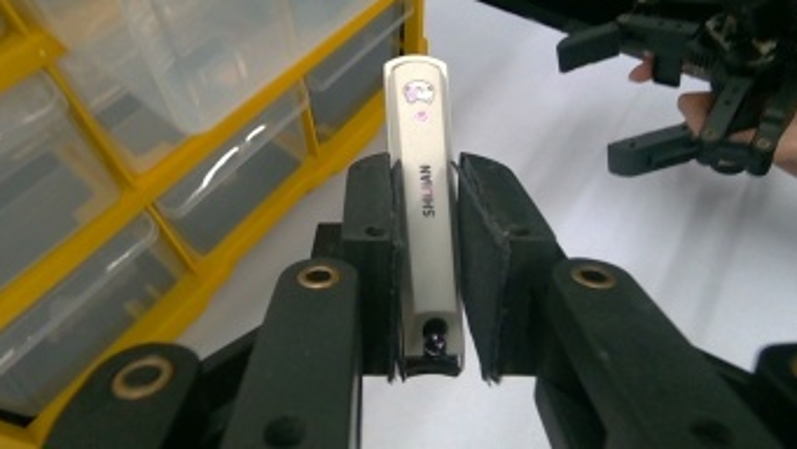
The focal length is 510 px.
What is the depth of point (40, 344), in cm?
26.3
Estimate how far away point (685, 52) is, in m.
0.308
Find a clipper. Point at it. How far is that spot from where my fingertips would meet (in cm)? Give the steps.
Where the fingertips would meet: at (415, 202), depth ≈ 11.4 cm
Clipper: at (417, 115), depth ≈ 9.8 cm
Ahead = object depth - fingertip depth = 9.8 - 11.4 = -1.6 cm
Right of the fingertips ≈ -0.1 cm
Down from the fingertips ≈ -1.8 cm
Distance = √(ahead² + right² + down²) = √((-1.6)² + (-0.1)² + (-1.8)²) = 2.4 cm
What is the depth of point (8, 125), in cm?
19.1
